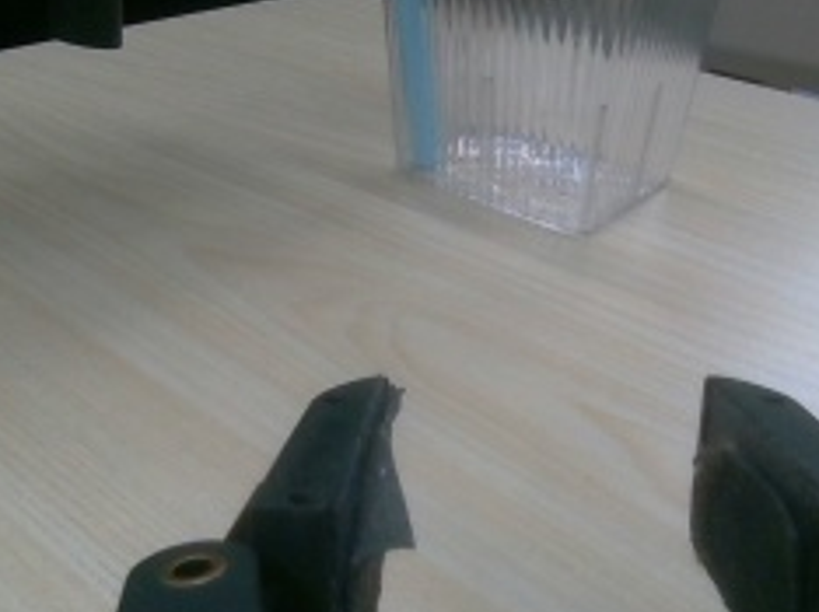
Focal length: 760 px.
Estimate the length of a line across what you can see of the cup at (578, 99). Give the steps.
Actual size ≈ 11.8 cm
Endpoints: (393, 99), (687, 99)
Size in the image = 687 − 393 = 294 px
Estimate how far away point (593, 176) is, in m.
0.28
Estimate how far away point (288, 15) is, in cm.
53.7
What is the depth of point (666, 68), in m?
0.28
